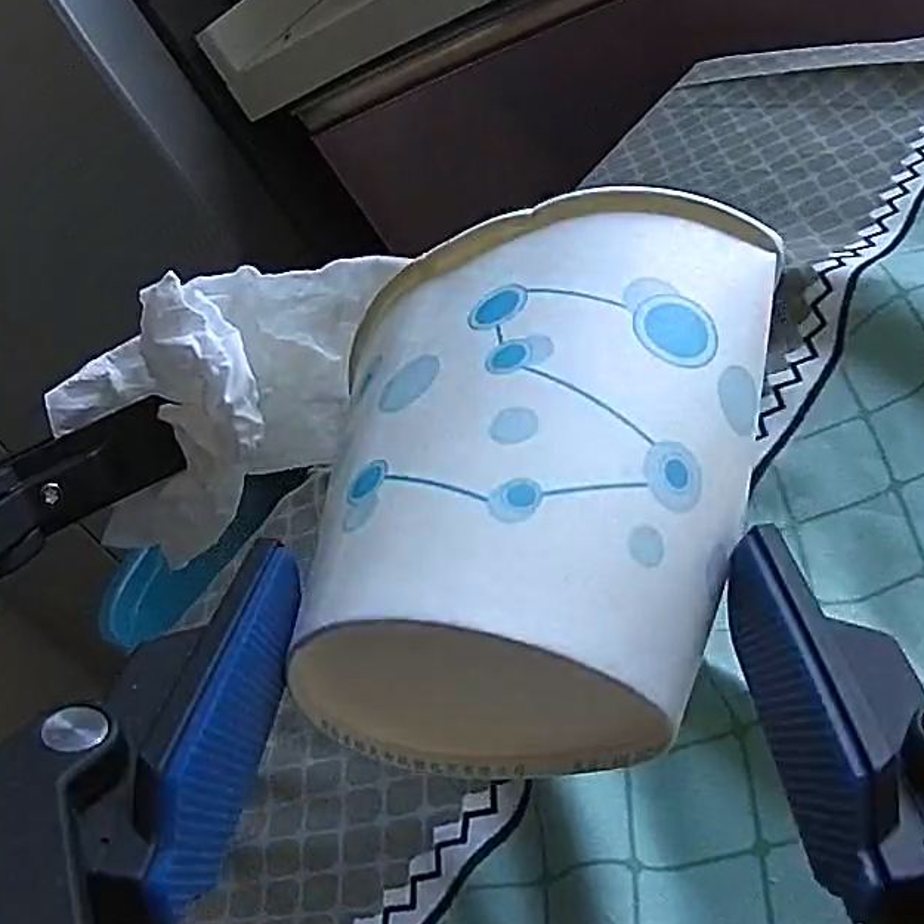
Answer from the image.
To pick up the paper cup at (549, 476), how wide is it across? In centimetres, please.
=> 5.7 centimetres.
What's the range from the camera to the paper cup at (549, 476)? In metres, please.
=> 0.109 metres.
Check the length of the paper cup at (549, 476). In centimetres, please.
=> 9.1 centimetres.
